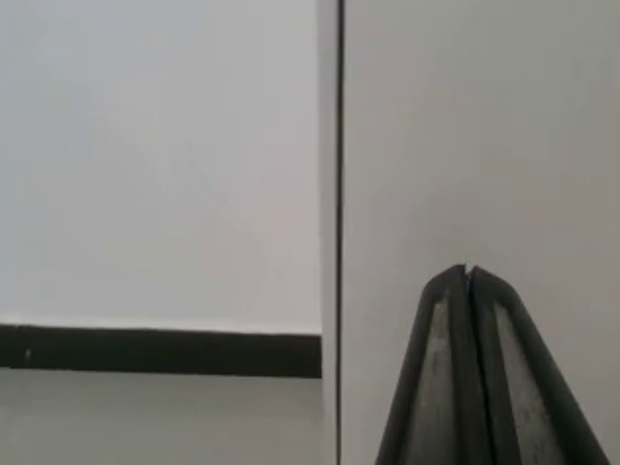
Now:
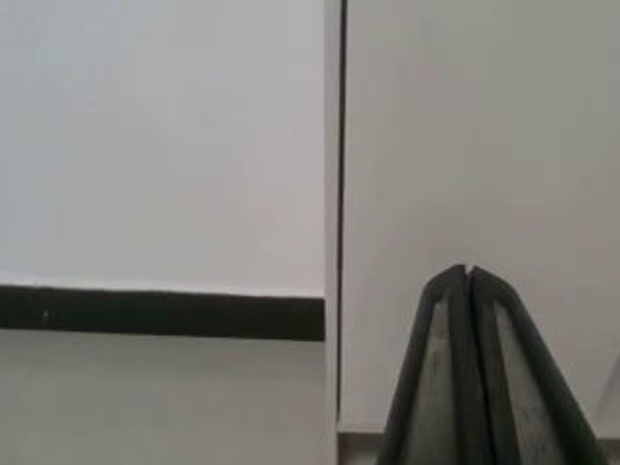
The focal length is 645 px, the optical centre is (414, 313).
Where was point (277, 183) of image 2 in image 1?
[272, 217]
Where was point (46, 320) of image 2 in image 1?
[30, 359]
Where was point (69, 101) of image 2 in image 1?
[47, 133]
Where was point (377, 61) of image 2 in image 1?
[373, 114]
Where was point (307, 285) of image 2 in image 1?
[303, 321]
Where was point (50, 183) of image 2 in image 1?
[29, 219]
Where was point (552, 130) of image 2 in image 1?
[575, 186]
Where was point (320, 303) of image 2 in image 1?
[318, 339]
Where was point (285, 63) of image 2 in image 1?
[278, 92]
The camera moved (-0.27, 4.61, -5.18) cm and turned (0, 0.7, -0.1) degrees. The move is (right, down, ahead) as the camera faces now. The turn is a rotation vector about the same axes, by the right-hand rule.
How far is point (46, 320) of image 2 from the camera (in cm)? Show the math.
Same point in image 1: (30, 359)
Lens distortion: small
With the camera's turn undone = (30, 359) rotated by (0, -0.7, 0.1) degrees = (19, 359)
Parallax in y = 359 - 320 = 39 px
Pixels from centre = 359 - 313 = 46 px
Depth = (focal length * move down - pixels from centre * move ahead) / parallax = (645 * 4.61 - 46 * (-5.18)) / 39 = (2973.45 - (-238.28)) / 39 = 3211.73 / 39 = 82.4 cm
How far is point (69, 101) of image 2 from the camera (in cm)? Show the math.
Same point in image 1: (47, 133)
Lens distortion: small
With the camera's turn undone = (47, 133) rotated by (0, -0.7, 0.1) degrees = (37, 131)
Parallax in x = 37 - 69 = -32 px
Pixels from centre = 37 - 414 = -377 px
Depth = (focal length * move right - pixels from centre * move ahead) / parallax = (645 * (-0.27) - (-377) * (-5.18)) / (-32) = (-174.15 - 1952.86) / (-32) = -2127.01 / (-32) = 66.5 cm
